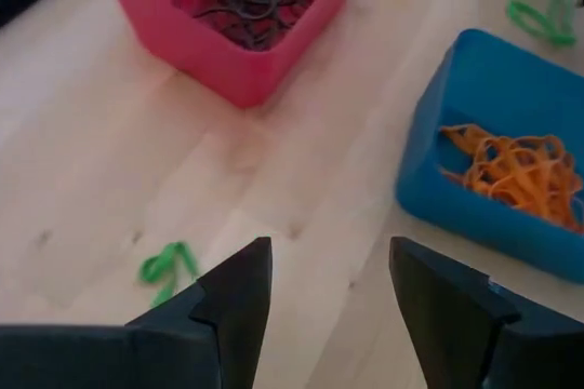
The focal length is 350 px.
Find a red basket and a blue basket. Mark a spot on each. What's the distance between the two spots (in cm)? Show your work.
Red basket: at (235, 49), depth ~ 19.5 cm
Blue basket: at (514, 172), depth ~ 24.7 cm
Gap across the image ~ 19.9 cm
Depth gap = 24.7 - 19.5 = 5.2 cm
Straight-line distance = sqrt(gap across the image**2 + depth gap**2) = sqrt(19.9**2 + 5.2**2) = 20.6 cm
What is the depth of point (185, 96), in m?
0.254
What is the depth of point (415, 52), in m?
0.314
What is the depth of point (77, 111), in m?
0.234
